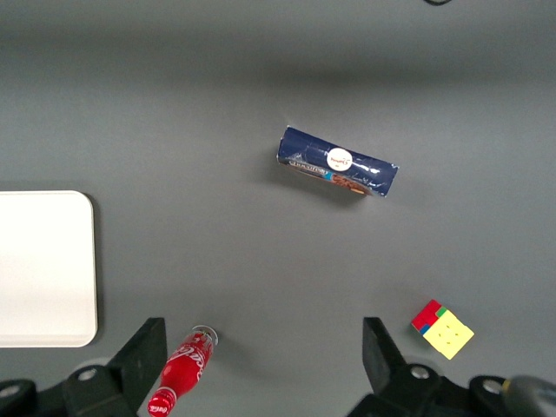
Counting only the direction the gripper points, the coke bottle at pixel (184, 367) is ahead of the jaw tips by 27.5 cm.
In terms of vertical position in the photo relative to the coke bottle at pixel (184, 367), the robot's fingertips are further up.
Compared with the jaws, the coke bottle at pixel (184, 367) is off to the left.
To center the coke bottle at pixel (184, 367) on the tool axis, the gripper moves 12.5 cm left and 19.9 cm down.
